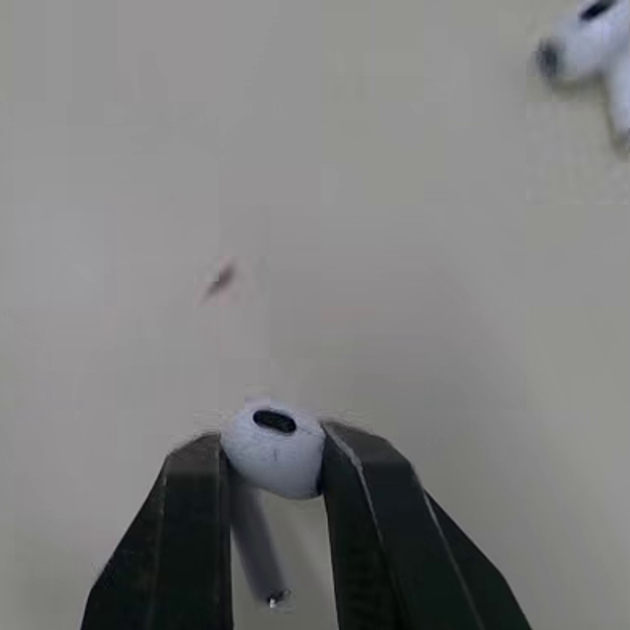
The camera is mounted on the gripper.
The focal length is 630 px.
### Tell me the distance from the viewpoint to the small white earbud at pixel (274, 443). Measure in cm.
9.0 cm

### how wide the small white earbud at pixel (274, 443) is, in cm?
1.5 cm

